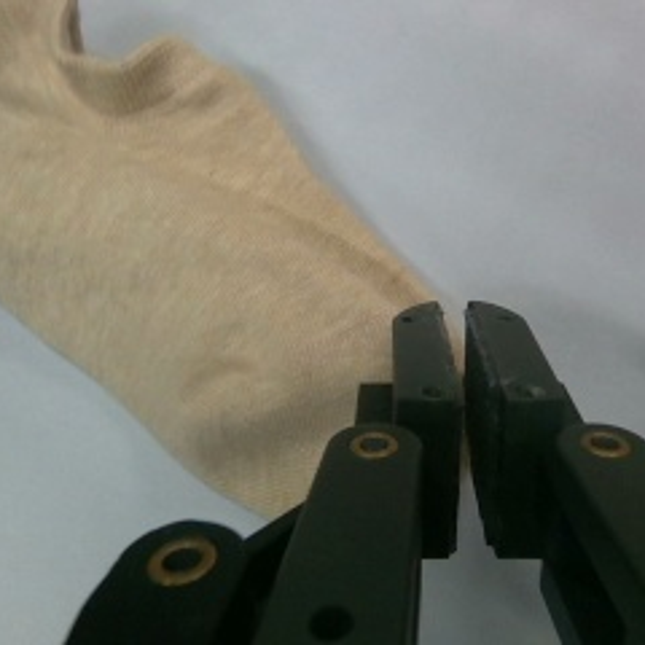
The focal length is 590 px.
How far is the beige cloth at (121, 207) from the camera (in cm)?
13.2
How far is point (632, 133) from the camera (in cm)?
12.8
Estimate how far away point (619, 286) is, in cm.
11.9
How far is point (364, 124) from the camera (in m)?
0.14
